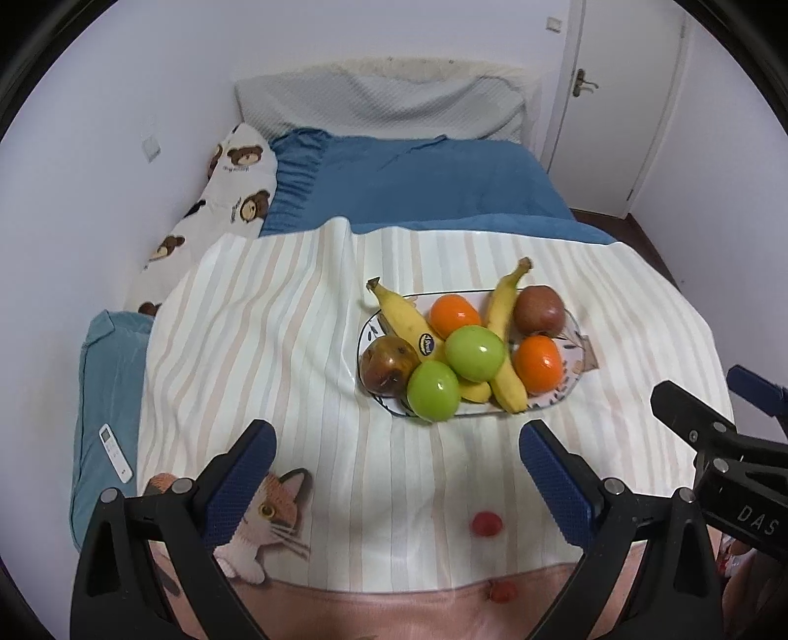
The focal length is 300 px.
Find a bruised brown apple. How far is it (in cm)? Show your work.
Location: (387, 367)
Edge pixels: (375, 396), (399, 337)
Apparent size = sqrt((399 - 375)**2 + (396 - 337)**2) = 64 px
True size ~ 6.6 cm
Distance = focal length * true size / apparent size = 300 * 6.6 / 64 = 30.9 cm
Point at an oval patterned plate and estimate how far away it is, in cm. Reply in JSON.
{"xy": [572, 354], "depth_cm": 32.5}
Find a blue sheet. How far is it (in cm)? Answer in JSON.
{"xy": [419, 182], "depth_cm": 108.3}
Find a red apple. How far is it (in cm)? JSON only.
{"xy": [540, 310], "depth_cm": 31.0}
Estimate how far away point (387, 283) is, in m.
0.405
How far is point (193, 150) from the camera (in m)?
0.888
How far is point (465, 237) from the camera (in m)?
0.433
